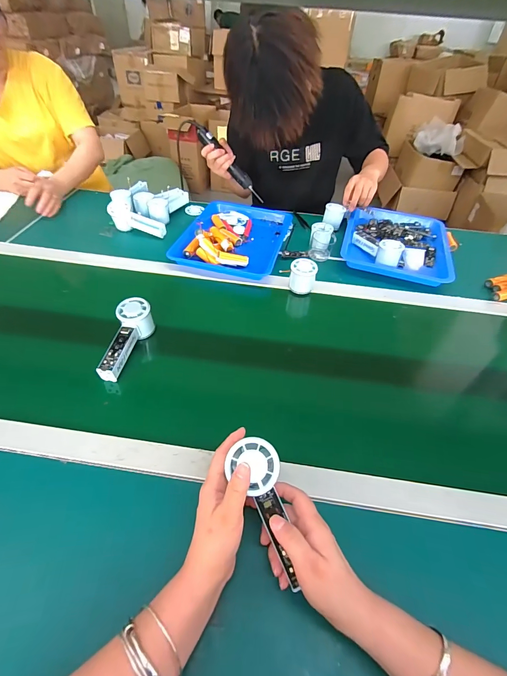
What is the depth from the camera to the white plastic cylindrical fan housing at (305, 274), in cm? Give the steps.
Edges: (303, 258), (303, 295)
Actual span across the view: about 8.2 cm
Span in pixels = 295 - 258 = 37 px
Focal length: about 310 px
Depth = focal length * actual span / span in pixels = 310 * 8.2 / 37 = 68.7 cm
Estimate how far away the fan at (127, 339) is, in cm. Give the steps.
Edges: (142, 298), (114, 382)
Actual span across the view: about 15.5 cm
Span in pixels = sqrt((142 - 114)^2 + (382 - 298)^2) = 89 px
Depth = focal length * actual span / span in pixels = 310 * 15.5 / 89 = 54.0 cm
